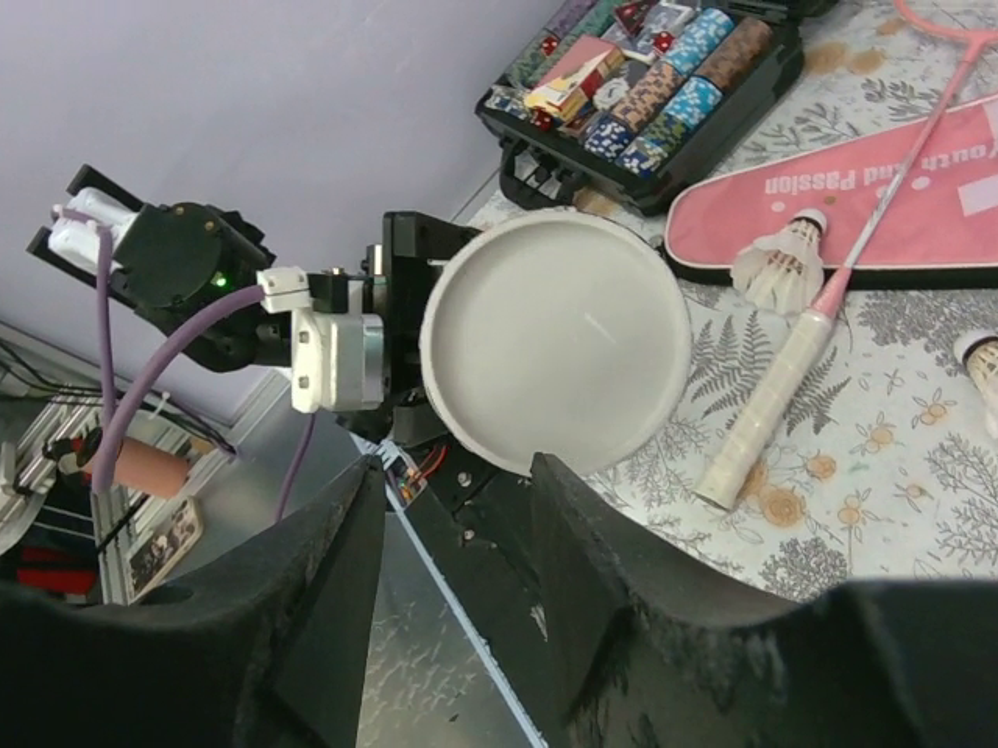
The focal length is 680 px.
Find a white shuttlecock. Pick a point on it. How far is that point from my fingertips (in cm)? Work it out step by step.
Where the fingertips would meet: at (456, 464), depth ≈ 14.9 cm
White shuttlecock: at (777, 273), depth ≈ 50.4 cm
Forward = object depth - fingertip depth = 50.4 - 14.9 = 35.5 cm
Right of the fingertips ≈ 23.9 cm
Down from the fingertips ≈ -10.0 cm
Straight-line distance = √(forward² + right² + down²) = √(35.5² + 23.9² + (-10.0)²) = 43.9 cm
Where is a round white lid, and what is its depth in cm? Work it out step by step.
Location: (557, 334)
Opposite edges: (420, 342), (690, 342)
Size in the image = 690 - 420 = 270 px
Physical size ≈ 6.6 cm
Depth = focal length × physical size / size in the image = 680 × 6.6 / 270 = 16.6 cm
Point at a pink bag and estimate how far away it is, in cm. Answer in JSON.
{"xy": [989, 226], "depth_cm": 46.2}
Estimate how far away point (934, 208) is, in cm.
49.0
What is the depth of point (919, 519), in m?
0.428
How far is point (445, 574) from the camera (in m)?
0.622
